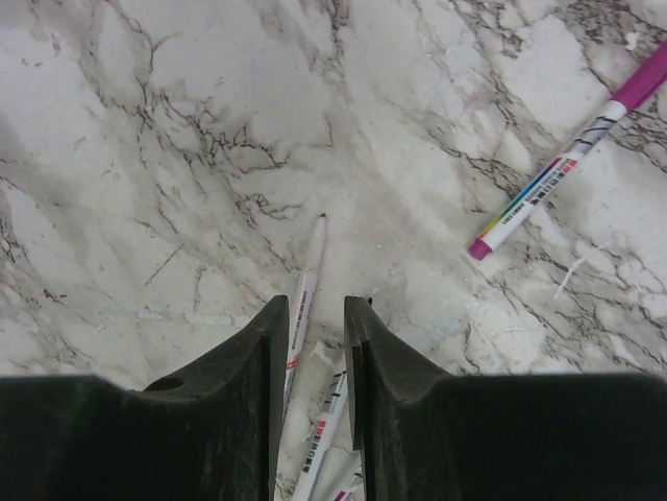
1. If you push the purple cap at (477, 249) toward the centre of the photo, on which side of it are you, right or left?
right
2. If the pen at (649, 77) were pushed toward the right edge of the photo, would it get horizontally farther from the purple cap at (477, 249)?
yes
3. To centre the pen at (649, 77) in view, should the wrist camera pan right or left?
right
